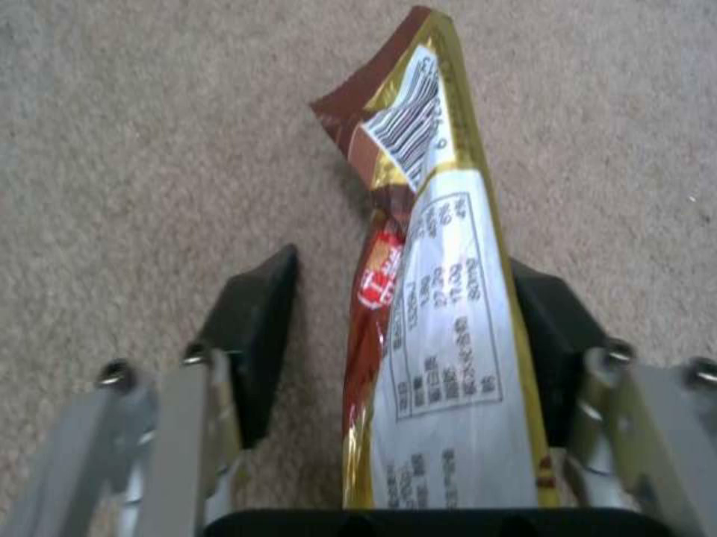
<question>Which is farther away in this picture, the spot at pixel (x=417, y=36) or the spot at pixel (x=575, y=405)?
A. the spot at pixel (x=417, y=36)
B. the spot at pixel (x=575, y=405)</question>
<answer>A</answer>
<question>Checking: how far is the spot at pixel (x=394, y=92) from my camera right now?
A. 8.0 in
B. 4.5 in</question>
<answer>B</answer>
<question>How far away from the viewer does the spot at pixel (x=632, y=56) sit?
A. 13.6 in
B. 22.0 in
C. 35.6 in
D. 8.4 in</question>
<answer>D</answer>
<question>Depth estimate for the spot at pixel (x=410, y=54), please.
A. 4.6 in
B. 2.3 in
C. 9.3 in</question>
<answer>A</answer>
